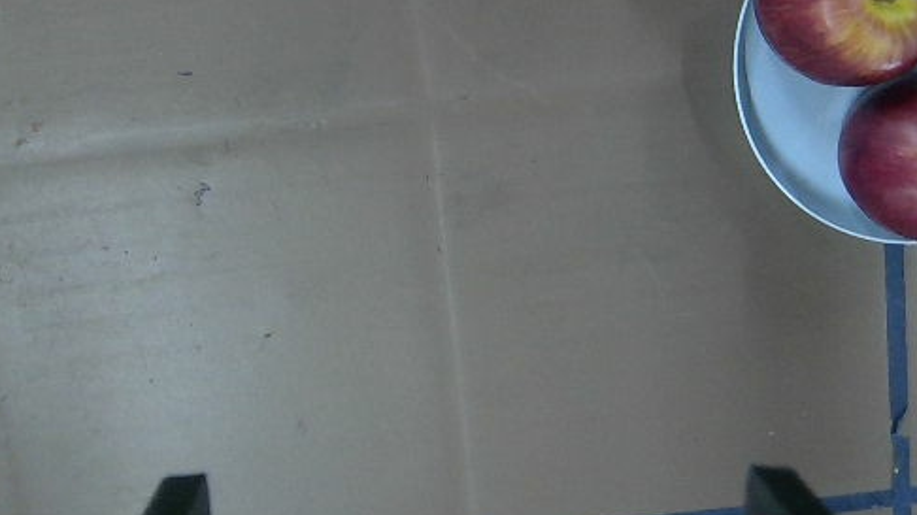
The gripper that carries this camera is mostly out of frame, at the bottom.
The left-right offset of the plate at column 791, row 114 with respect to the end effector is 0.18 meters right.
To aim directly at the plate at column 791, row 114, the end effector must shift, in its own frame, up.
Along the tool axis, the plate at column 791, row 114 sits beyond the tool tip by 0.28 meters.
